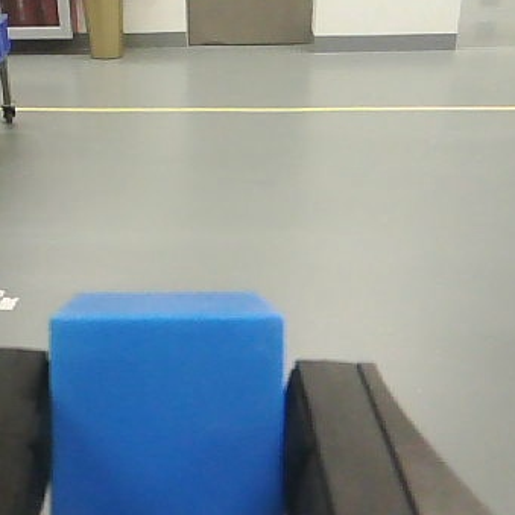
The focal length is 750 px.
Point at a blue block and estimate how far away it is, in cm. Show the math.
Position in the image: (166, 382)
Edge pixels: (53, 420), (283, 420)
Apparent size = 283 - 53 = 230 px
Actual size ~ 3.2 cm
Distance = focal length * actual size / apparent size = 750 * 3.2 / 230 = 10.4 cm
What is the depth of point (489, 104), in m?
3.712
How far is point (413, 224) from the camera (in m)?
2.524
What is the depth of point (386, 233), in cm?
247.1
